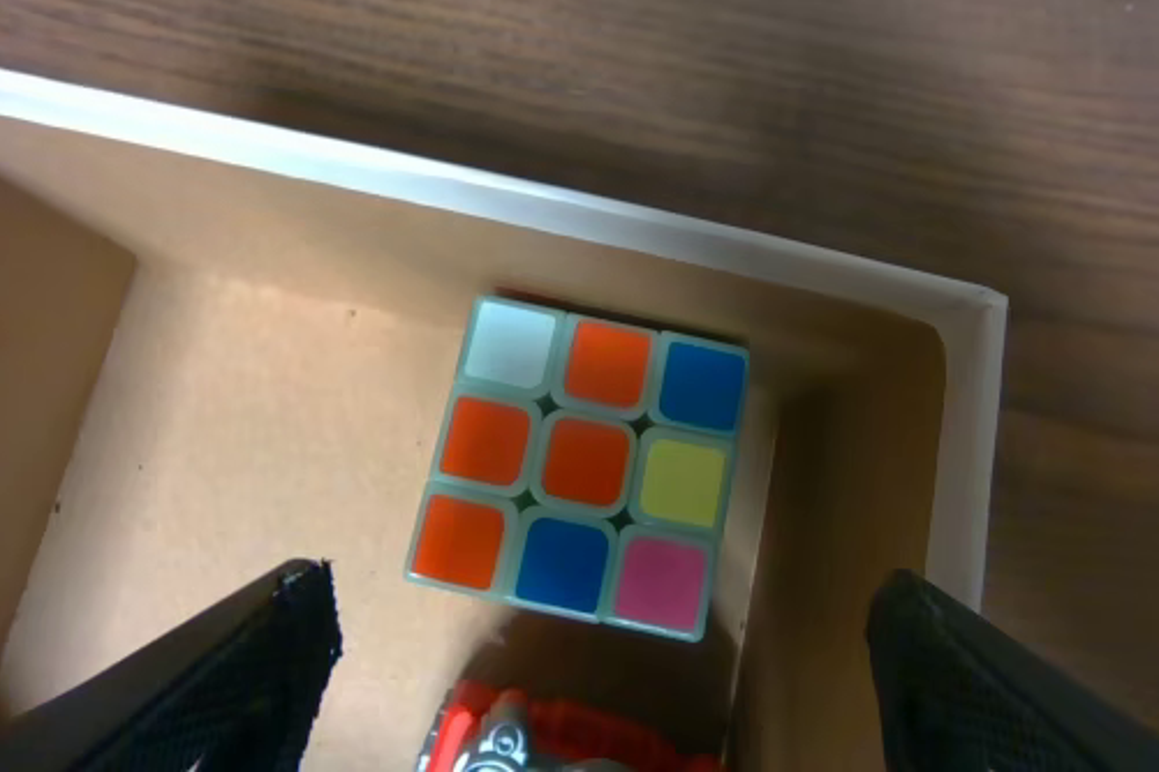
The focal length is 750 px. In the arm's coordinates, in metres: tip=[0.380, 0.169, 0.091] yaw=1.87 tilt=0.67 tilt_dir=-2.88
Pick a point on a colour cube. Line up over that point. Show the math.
Colour cube: pixel (584, 461)
Going straight down, the gripper lands at: (587, 600)
Gap right in the picture ≈ -0.001 m
Gap up in the picture ≈ 0.025 m
Picture right, in the arm's axes = (cos(yaw), sin(yaw)) = (cos(1.87), sin(1.87)) = (-0.295, 0.956)
Picture up, in the arm's axes = (-sin(yaw), cos(yaw)) = (-0.956, -0.295)
Move = gap right × picture right + gap up × picture up = -0.001 × (-0.295, 0.956) + 0.025 × (-0.956, -0.295) = (-0.024, -0.008) m
New position = tip + move = (0.380, 0.169) + (-0.024, -0.008) = (0.356, 0.161) m
Distance to move = √((-0.024)² + (-0.008)²) = 0.025 m
Lined up before moving (within 0.02 m)? 0.025 ≥ 0.02, so no
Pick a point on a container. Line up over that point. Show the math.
Container: pixel (172, 283)
Going straight down, the gripper lands at: (587, 600)
Gap right in the picture ≈ -0.111 m
Gap up in the picture ≈ 0.077 m
Picture right, in the arm's axes = (cos(yaw), sin(yaw)) = (cos(1.87), sin(1.87)) = (-0.295, 0.956)
Picture up, in the arm's axes = (-sin(yaw), cos(yaw)) = (-0.956, -0.295)
Move = gap right × picture right + gap up × picture up = -0.111 × (-0.295, 0.956) + 0.077 × (-0.956, -0.295) = (-0.041, -0.129) m
New position = tip + move = (0.380, 0.169) + (-0.041, -0.129) = (0.339, 0.040) m
Distance to move = √((-0.041)² + (-0.129)²) = 0.135 m
Lined up before moving (within 0.02 m)? 0.135 ≥ 0.02, so no
